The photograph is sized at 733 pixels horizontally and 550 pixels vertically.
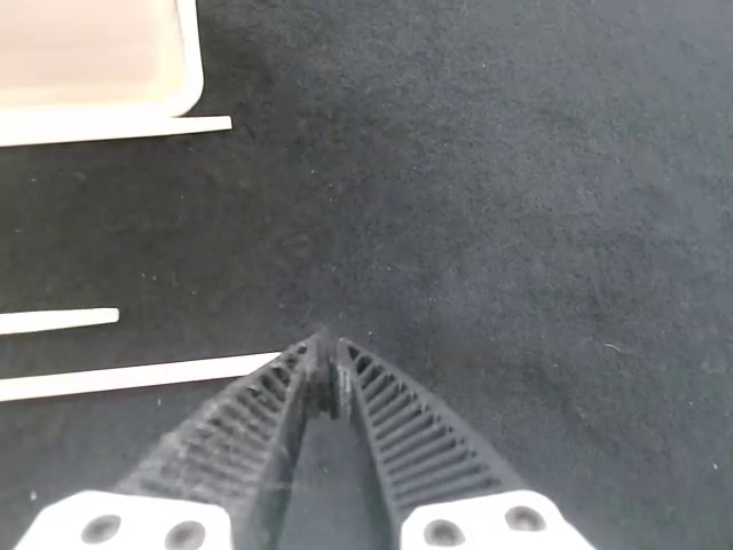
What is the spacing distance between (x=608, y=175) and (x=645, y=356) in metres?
0.066

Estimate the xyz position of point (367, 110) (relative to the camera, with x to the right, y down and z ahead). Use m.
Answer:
(0.003, -0.058, 0.193)

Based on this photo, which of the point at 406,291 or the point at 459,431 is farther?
the point at 406,291

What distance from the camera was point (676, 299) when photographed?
7.08 inches

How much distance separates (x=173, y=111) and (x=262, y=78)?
3.5cm

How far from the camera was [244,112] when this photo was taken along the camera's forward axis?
7.43 inches

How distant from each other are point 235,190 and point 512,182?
0.098 meters

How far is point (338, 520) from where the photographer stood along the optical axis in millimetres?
147

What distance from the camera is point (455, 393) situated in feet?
0.539

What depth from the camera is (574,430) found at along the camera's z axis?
164mm

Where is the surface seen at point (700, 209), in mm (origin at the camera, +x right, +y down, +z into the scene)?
(125, -21, 191)

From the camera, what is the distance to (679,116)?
0.202m

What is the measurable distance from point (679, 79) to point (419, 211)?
0.123 meters

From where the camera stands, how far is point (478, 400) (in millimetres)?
164

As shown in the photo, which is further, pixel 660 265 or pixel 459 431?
pixel 660 265

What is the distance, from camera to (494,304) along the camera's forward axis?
0.571 ft

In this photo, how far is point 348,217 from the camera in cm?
17.8

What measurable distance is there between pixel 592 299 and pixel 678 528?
7.4cm

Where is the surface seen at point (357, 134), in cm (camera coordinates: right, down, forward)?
(-0.1, -4.8, 18.9)

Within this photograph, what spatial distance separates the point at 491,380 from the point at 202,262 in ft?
0.329
